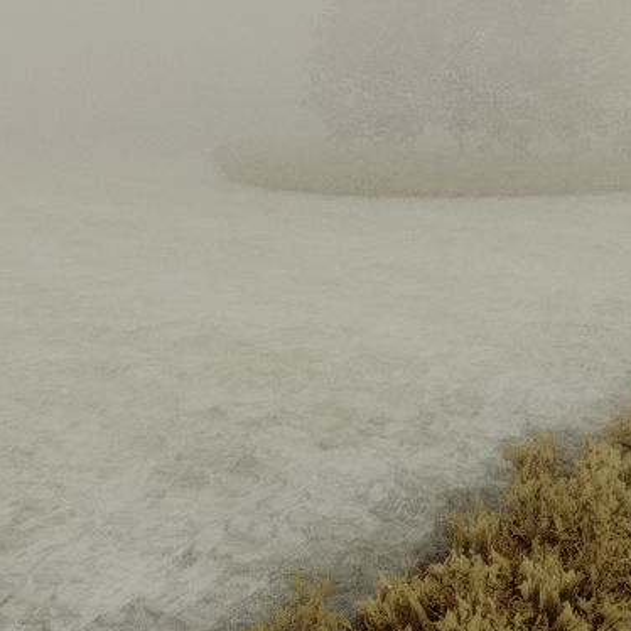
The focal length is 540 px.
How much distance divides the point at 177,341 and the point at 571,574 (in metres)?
7.22

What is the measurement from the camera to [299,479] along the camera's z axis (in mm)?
5270

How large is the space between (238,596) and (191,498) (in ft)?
4.79

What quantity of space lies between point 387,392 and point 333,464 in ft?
5.94

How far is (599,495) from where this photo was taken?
12.6 feet

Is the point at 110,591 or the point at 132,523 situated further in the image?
the point at 132,523

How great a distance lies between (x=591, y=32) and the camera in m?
30.4

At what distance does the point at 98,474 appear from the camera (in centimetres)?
572

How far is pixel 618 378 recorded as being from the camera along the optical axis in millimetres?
6740

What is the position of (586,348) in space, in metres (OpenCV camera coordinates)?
(4.16, 0.51, 7.84)

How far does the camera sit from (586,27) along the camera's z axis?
101ft

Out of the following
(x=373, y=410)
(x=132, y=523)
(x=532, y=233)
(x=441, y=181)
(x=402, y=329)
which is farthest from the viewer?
(x=441, y=181)

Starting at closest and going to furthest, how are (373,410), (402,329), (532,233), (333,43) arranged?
1. (373,410)
2. (402,329)
3. (532,233)
4. (333,43)

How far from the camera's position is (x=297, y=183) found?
2456 centimetres

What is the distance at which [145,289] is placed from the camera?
12019 mm

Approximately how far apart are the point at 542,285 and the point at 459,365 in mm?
4796

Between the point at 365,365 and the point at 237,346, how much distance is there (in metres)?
2.24

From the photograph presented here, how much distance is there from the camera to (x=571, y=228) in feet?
54.9

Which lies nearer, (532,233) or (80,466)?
(80,466)

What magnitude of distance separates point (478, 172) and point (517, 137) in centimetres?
806

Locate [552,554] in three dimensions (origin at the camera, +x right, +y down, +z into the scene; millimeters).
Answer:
(1742, 1756, 3686)

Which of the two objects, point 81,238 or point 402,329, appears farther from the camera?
point 81,238
